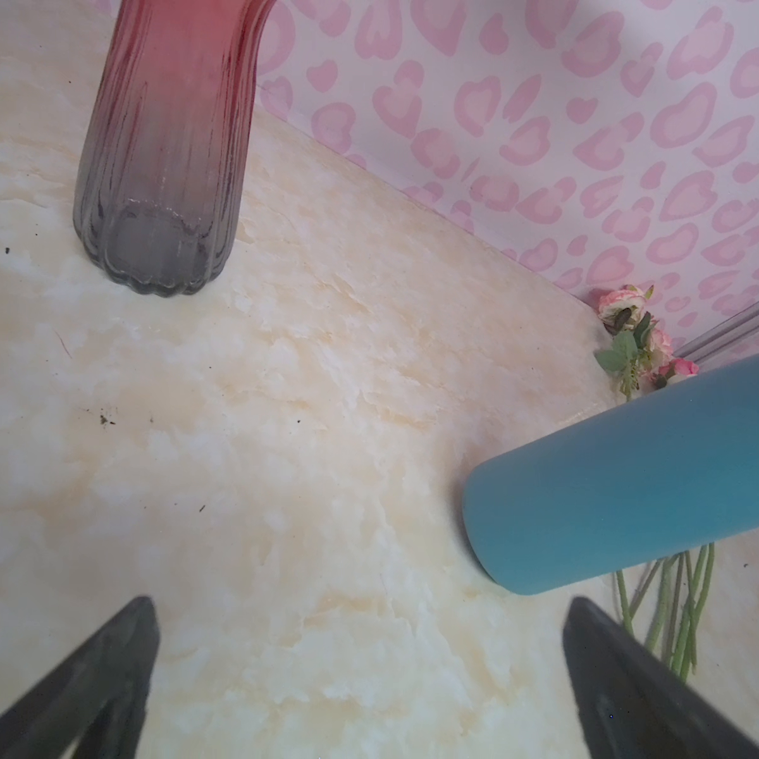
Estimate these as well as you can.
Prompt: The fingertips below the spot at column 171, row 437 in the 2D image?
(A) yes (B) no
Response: A

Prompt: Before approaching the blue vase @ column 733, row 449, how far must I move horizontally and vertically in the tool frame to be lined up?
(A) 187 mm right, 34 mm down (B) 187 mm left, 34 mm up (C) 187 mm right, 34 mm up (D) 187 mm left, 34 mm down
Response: A

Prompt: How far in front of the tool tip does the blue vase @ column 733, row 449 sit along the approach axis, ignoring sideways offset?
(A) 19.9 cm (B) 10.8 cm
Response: B

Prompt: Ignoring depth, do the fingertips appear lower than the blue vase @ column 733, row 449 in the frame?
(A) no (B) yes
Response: B

